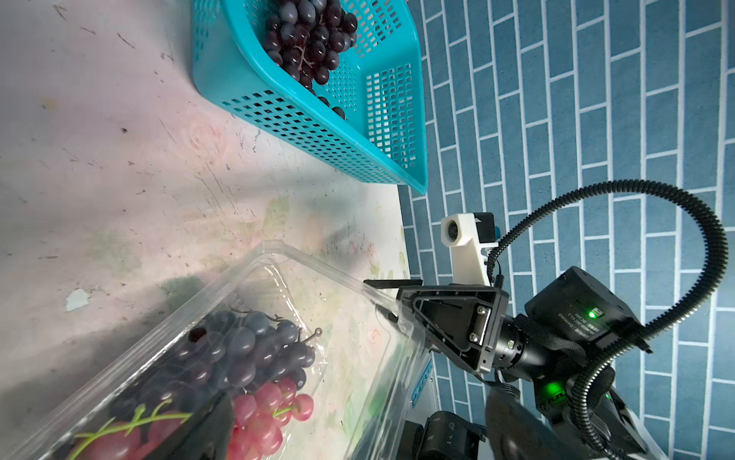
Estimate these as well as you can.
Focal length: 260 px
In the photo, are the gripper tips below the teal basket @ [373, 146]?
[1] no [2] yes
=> 2
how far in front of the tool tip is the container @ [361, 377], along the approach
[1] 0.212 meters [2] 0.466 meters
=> 1
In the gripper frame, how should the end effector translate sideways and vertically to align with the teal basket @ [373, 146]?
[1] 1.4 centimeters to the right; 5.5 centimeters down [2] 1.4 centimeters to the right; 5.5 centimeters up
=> 2
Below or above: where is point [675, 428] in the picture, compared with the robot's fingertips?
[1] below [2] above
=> 1
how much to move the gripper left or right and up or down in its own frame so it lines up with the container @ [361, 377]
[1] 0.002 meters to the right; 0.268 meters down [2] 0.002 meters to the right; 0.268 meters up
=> 1
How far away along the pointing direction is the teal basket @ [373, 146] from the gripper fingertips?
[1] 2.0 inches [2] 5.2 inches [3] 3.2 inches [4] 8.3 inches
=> 4
